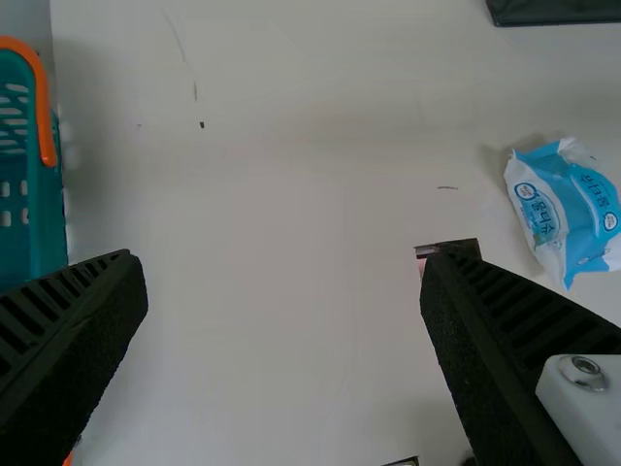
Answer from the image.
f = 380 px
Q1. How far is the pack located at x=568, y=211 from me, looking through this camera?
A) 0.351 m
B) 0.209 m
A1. A

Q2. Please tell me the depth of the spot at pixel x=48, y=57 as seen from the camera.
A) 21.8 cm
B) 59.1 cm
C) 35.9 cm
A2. C

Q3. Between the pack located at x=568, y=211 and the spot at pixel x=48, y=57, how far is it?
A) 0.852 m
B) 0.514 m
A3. B

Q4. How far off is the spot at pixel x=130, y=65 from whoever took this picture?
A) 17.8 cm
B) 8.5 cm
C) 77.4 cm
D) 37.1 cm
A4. D

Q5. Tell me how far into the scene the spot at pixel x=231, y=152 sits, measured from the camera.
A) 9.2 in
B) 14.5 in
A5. B

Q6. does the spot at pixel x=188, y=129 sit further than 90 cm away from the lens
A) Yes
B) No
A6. B

